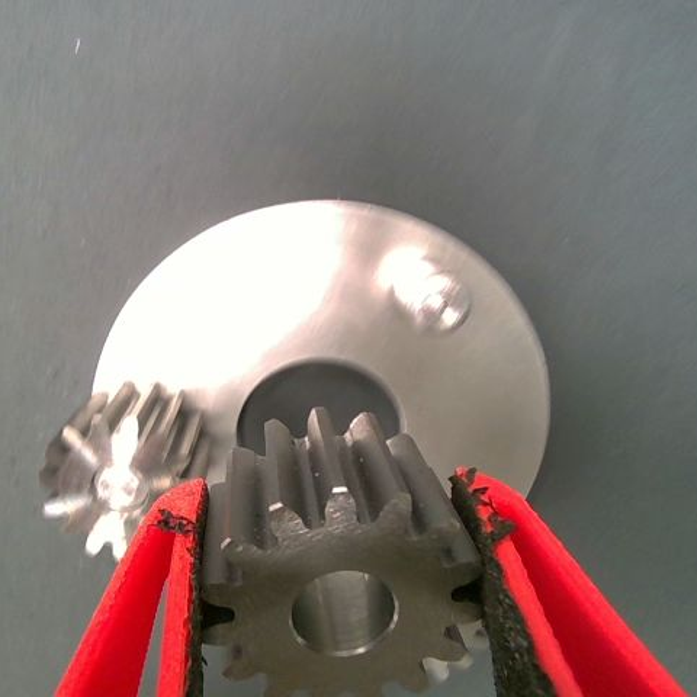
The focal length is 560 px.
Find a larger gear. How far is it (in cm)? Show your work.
Location: (340, 552)
Edges: (205, 553), (475, 553)
Apparent size = 475 − 205 = 270 px
Physical size ≈ 3.8 cm
Distance from the camera = focal length × physical size ÷ apparent size = 560 × 3.8 ÷ 270 = 7.9 cm
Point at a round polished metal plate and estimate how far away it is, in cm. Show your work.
Location: (359, 286)
Edges: (109, 334), (540, 350)
Apparent size = √((540 − 109)² + (350 − 334)²) = 431 px
Physical size ≈ 12.6 cm
Distance from the camera = focal length × physical size ÷ apparent size = 560 × 12.6 ÷ 431 = 16.4 cm
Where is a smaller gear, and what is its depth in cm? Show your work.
Location: (127, 446)
Edges: (65, 517), (183, 399)
Apparent size = √((183 − 65)² + (517 − 399)²) = 167 px
Physical size ≈ 4.4 cm
Distance from the camera = focal length × physical size ÷ apparent size = 560 × 4.4 ÷ 167 = 14.8 cm
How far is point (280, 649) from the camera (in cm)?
8.1
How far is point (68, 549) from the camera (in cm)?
18.5
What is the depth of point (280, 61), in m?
0.147
